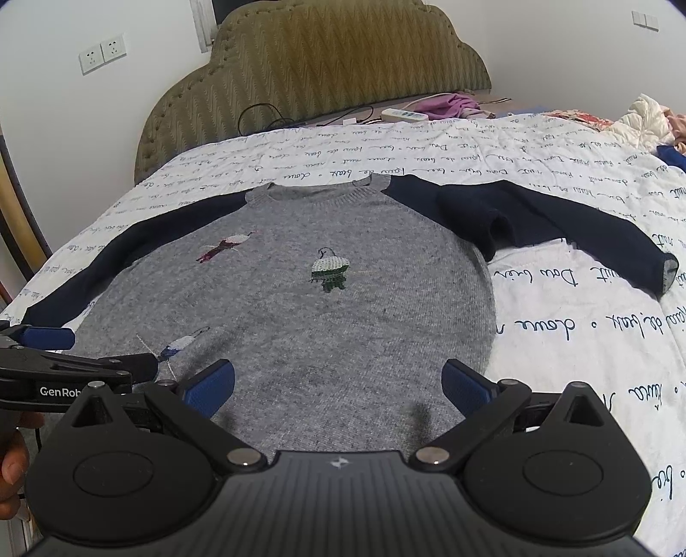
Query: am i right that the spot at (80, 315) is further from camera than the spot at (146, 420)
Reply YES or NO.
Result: YES
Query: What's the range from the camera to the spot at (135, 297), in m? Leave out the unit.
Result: 0.288
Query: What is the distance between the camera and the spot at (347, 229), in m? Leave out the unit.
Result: 0.343
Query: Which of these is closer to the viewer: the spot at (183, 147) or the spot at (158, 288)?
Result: spot at (158, 288)
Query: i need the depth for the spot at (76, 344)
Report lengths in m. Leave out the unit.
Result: 0.243
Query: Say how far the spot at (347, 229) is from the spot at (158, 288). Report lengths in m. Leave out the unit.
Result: 0.211
